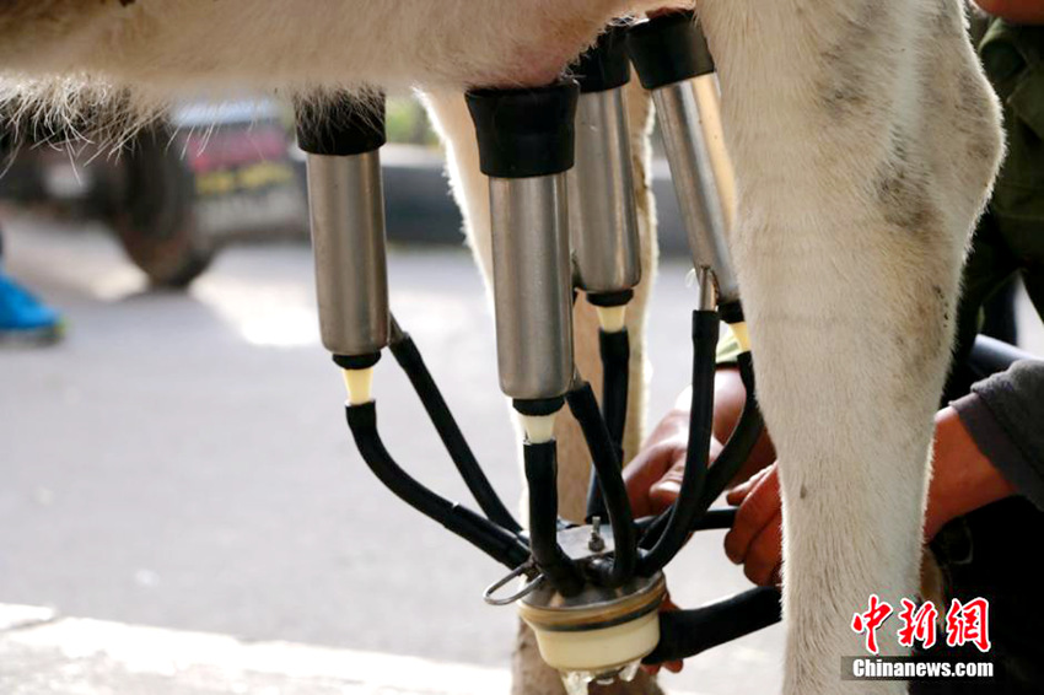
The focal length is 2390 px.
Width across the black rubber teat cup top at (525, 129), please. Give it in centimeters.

Around 5.3 cm.

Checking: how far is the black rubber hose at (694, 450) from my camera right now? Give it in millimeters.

Around 1395 mm.

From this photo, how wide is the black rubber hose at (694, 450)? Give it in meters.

Around 0.012 m.

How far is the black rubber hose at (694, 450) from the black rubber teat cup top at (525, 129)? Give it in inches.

Around 8.6 in.

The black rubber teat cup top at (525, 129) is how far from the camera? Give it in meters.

Around 1.321 m.

